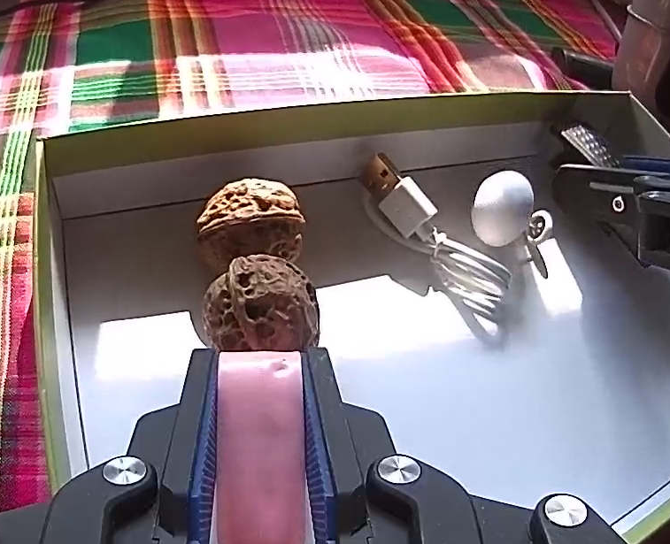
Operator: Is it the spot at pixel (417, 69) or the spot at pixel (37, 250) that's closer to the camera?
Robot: The spot at pixel (37, 250)
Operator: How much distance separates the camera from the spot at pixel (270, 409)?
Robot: Roughly 108 mm
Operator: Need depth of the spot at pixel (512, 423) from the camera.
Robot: Roughly 152 mm
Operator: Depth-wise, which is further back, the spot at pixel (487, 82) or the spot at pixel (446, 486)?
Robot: The spot at pixel (487, 82)
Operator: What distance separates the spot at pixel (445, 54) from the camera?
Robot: Roughly 272 mm
